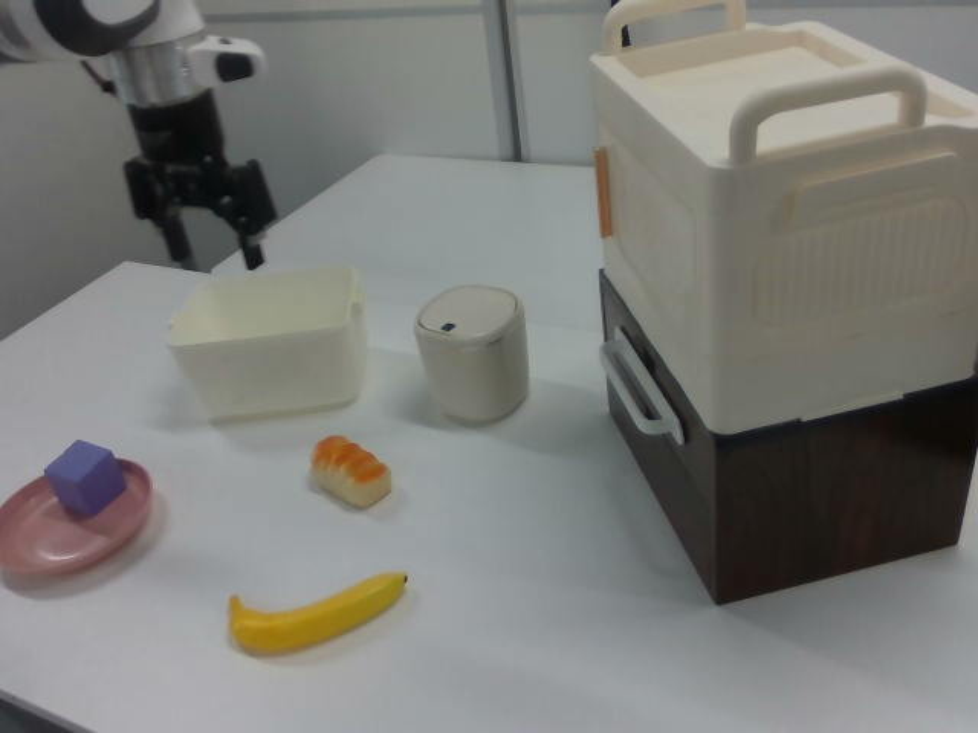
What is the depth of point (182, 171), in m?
0.861
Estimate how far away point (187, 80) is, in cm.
79.5
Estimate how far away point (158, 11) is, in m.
0.759
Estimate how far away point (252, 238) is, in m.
0.876
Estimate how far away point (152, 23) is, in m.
0.760
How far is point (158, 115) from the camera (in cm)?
80.5
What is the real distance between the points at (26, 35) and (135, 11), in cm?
8.0
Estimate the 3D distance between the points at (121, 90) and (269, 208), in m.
0.158
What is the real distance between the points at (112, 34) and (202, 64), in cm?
10.0
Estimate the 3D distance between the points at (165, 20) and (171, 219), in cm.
20.9
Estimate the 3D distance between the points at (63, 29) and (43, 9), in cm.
1.8
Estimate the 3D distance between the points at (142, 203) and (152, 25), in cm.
19.7
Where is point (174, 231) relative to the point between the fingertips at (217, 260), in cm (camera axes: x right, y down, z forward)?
-4.3, -2.9, 0.1
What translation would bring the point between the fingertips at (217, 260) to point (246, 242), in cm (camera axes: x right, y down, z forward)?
3.9, -1.3, -4.0
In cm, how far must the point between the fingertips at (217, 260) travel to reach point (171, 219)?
6.0
